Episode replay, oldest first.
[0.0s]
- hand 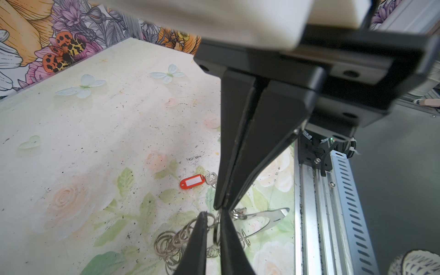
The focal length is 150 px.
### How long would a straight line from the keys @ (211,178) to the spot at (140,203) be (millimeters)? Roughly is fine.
132 mm

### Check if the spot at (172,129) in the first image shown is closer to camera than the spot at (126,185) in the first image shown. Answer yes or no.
no

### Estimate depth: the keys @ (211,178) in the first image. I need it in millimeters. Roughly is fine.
307 mm

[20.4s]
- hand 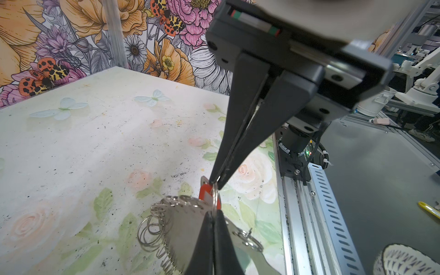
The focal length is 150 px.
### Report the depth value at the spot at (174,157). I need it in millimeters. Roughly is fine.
362 mm

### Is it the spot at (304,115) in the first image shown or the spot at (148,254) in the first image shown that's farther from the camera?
the spot at (148,254) in the first image shown

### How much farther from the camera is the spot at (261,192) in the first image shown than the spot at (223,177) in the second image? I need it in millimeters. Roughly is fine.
202 mm

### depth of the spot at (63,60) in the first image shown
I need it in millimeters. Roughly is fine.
508 mm

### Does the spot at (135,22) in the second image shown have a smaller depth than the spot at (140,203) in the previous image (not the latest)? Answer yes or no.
no

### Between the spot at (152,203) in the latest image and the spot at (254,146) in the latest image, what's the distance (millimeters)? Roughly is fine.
253 mm

